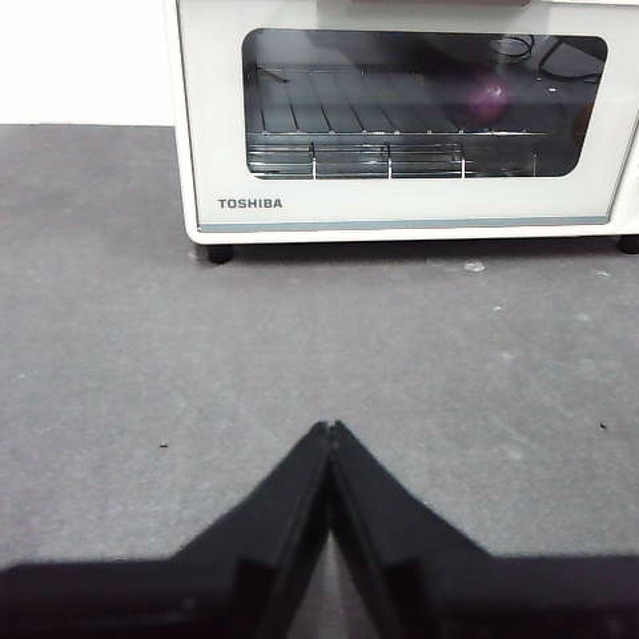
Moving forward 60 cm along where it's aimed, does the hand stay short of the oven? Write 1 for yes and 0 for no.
0
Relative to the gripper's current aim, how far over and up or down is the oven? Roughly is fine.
8 cm to the right / 6 cm up
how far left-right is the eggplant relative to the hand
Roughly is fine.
10 cm to the right
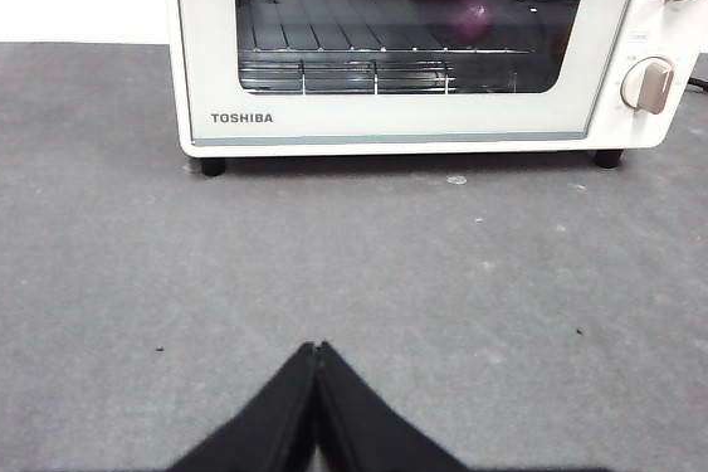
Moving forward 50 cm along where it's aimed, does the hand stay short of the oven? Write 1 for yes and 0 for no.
0
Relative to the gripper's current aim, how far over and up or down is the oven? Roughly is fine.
6 cm to the right / 6 cm up
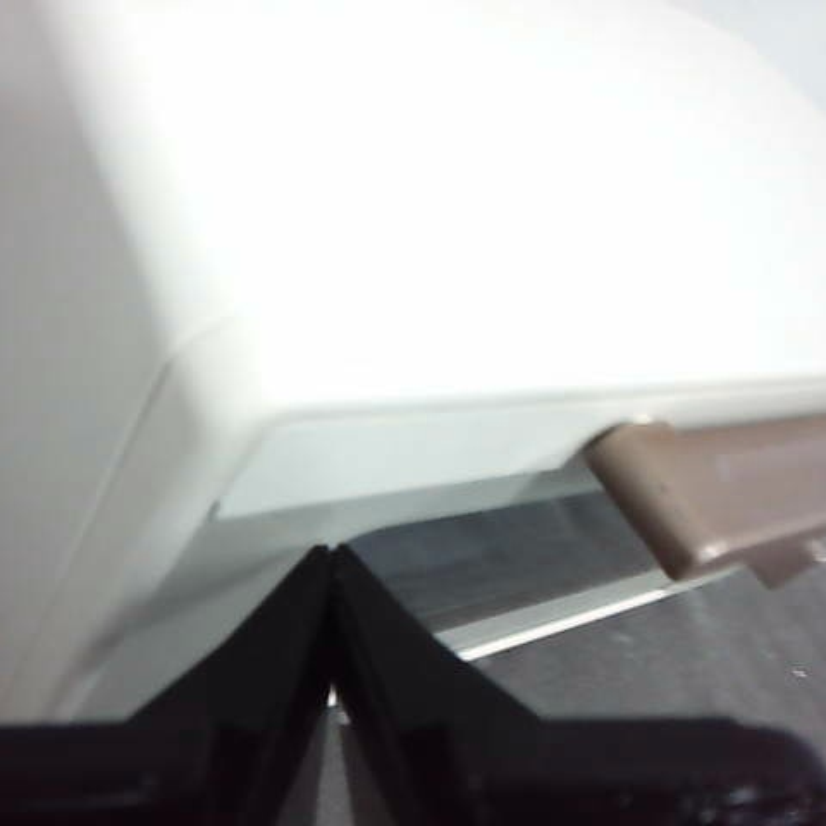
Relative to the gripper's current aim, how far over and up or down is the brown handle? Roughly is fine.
7 cm to the right / 1 cm up
